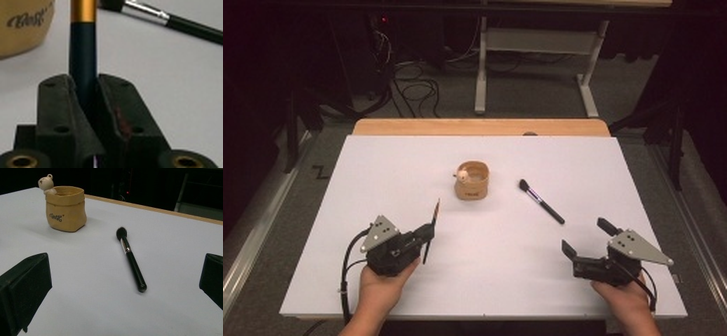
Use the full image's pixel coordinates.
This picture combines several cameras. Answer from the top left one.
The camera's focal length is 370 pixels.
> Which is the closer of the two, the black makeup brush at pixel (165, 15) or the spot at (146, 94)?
I'd say the spot at (146, 94).
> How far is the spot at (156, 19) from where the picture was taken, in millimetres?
Roughly 370 millimetres from the viewpoint.
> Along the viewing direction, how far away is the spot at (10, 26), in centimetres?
23.5 centimetres from the camera.
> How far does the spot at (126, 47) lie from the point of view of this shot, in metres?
About 0.320 metres.
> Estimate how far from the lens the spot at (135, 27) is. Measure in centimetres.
35.6 centimetres.
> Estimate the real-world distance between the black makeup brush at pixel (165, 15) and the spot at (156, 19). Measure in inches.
They're about 0.3 inches apart.
